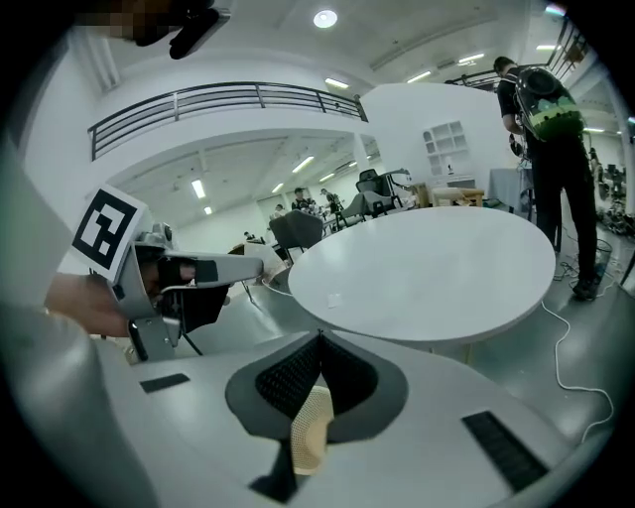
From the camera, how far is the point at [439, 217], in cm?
About 33.0 cm.
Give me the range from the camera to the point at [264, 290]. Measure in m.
It's about 2.021 m away.
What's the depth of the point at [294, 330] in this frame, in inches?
Approximately 43.6 in.
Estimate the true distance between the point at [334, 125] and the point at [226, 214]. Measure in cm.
About 488.2 cm.
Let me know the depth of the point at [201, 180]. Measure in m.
2.924 m from the camera.
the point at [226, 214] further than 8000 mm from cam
no
